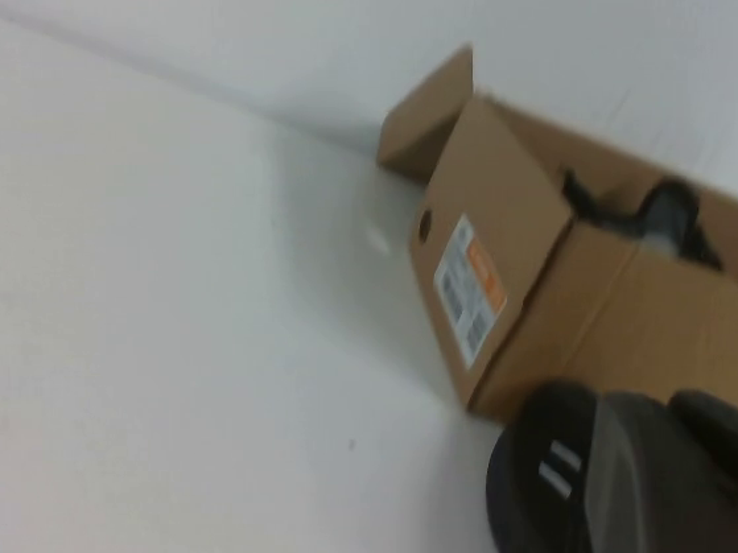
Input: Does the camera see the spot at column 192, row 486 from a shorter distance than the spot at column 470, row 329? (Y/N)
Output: Y
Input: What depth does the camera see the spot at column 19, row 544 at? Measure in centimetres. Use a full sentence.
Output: The camera is separated from the spot at column 19, row 544 by 26.5cm.
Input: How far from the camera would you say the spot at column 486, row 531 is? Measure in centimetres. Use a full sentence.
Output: Along the camera's viewing axis, the spot at column 486, row 531 is 36.6cm out.
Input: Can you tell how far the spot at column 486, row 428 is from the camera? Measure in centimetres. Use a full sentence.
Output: From the viewpoint of this photo, the spot at column 486, row 428 is 43.9cm away.
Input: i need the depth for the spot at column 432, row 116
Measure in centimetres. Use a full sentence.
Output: The camera sees the spot at column 432, row 116 at a depth of 66.1cm.
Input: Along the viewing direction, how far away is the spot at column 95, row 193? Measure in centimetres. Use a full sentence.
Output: The spot at column 95, row 193 sits 48.8cm from the camera.
